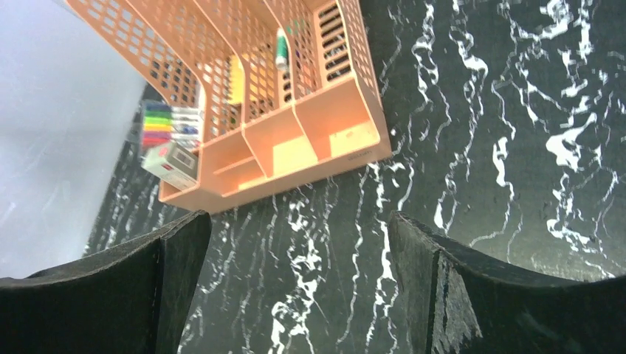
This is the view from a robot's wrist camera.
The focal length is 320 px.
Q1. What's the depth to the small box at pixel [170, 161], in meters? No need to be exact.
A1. around 0.42 meters

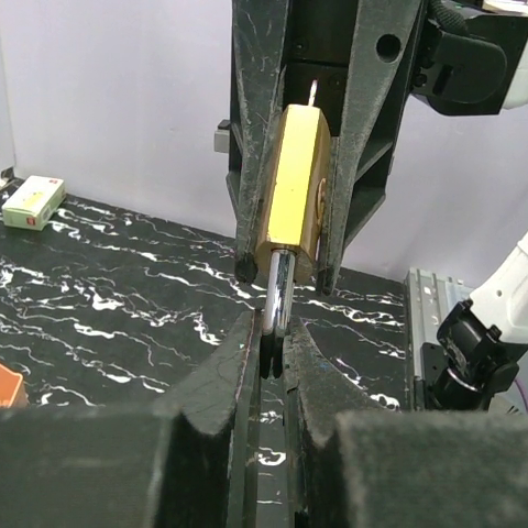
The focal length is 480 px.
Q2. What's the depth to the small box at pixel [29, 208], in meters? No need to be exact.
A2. around 0.72 meters

